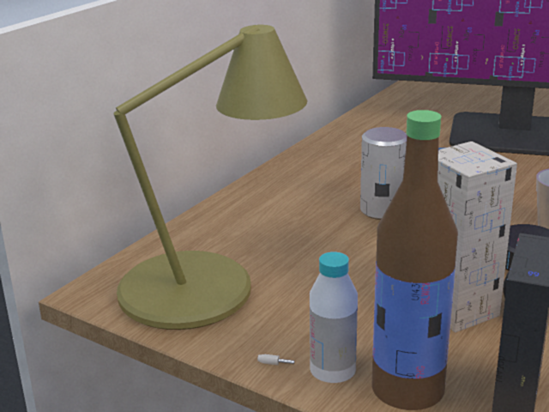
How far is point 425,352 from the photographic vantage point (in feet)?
2.669

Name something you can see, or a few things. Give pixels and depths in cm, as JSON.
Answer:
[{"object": "box", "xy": [479, 227], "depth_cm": 91.2}, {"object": "bottle", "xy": [333, 320], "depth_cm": 85.1}]

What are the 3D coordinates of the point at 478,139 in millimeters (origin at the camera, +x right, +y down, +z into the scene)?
(355, -116, 1458)

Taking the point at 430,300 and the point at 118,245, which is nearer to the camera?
the point at 430,300

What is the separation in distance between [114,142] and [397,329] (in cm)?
51.8

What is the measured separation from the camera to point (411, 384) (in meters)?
0.830

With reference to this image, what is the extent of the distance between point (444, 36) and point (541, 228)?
18.51 inches

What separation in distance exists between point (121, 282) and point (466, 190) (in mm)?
440

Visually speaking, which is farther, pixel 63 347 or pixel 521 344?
pixel 63 347

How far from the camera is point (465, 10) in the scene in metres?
1.417

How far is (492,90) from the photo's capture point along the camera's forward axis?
1719 millimetres

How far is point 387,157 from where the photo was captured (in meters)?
1.168

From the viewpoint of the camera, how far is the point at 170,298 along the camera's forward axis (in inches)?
39.72

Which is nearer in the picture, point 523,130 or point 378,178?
point 378,178

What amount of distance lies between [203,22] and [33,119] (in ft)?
1.124

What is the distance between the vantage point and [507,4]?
1.396 m

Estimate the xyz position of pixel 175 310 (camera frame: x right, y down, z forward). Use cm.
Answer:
(-11.7, 12.3, 98.5)

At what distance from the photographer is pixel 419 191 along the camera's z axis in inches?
29.88
